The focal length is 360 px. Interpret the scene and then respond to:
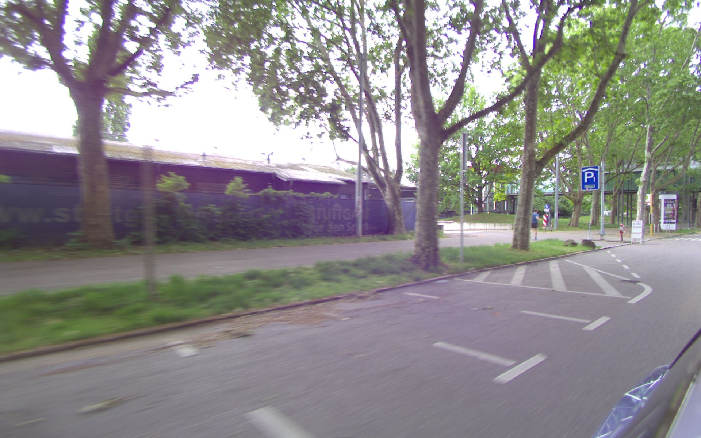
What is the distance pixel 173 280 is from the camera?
7.29 m

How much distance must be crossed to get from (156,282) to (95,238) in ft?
17.7

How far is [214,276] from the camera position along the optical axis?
7932mm

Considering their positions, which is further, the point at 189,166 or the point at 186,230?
the point at 189,166

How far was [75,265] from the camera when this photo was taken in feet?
29.4

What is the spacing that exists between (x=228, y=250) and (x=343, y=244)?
5.09 metres

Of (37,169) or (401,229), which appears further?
(401,229)

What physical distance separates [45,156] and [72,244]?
7181 mm

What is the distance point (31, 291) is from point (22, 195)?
7040mm

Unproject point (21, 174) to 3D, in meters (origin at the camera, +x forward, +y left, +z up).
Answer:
(14.79, 13.23, 1.59)

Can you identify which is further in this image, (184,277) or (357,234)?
(357,234)

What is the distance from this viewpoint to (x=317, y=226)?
18.2 meters

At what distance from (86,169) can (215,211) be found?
4.86 meters

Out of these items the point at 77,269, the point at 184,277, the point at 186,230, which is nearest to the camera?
the point at 184,277

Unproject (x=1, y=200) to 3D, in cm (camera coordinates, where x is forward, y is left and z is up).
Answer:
(1081, 1028, 40)

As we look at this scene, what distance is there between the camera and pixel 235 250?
41.5 ft

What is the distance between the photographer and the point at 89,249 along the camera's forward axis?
427 inches

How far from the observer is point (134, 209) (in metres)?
13.0

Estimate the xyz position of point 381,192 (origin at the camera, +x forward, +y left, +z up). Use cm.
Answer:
(2089, -207, 124)

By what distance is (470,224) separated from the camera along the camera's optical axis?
36.3 meters

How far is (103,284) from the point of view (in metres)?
6.73

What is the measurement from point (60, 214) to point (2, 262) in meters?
2.97

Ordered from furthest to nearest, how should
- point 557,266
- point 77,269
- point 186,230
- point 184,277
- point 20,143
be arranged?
point 20,143 → point 186,230 → point 557,266 → point 77,269 → point 184,277
